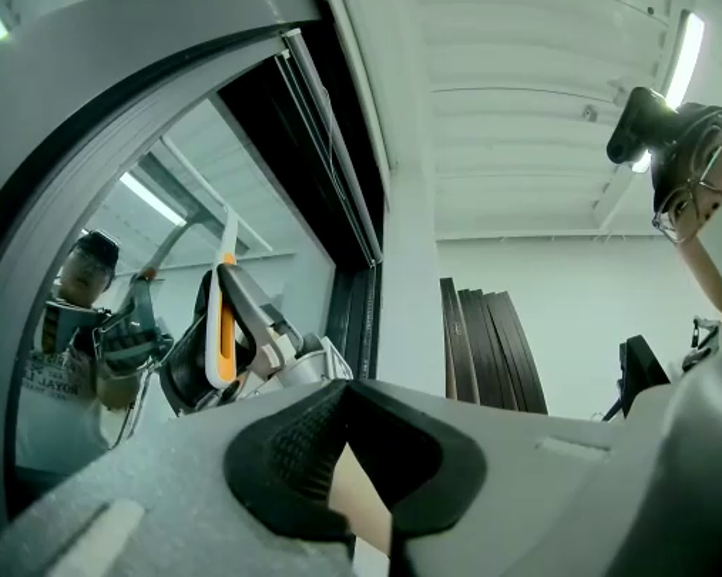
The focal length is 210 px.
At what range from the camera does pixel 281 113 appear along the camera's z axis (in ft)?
1.162

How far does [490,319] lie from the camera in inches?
36.25

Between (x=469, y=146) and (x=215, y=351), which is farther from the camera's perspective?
(x=469, y=146)

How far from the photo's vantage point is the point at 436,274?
0.887 metres

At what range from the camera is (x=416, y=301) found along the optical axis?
2.795ft

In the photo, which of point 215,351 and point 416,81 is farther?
point 416,81

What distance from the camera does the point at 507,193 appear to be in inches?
65.17

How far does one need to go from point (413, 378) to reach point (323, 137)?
779mm

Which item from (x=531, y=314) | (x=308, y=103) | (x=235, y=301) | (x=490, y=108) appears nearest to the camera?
(x=235, y=301)

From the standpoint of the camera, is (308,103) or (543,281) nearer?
(308,103)

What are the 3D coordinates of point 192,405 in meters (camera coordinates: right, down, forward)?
(-0.119, 0.087, 0.119)

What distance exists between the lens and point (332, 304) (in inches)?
34.12

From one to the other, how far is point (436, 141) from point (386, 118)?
22.10 inches

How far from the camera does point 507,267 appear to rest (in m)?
1.945

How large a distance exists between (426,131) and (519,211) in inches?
53.31

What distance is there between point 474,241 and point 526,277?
2.073ft

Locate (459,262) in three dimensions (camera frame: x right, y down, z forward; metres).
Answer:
(1.003, -0.254, 2.096)

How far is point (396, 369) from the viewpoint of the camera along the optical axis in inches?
29.59

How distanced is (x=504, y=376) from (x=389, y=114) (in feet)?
4.555

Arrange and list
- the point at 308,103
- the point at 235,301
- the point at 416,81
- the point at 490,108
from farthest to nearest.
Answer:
the point at 490,108, the point at 416,81, the point at 308,103, the point at 235,301

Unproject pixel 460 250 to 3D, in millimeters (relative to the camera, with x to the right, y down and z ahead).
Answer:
(1048, -394, 2142)

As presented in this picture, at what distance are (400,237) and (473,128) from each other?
3.545 feet

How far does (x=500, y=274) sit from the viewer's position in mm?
1941
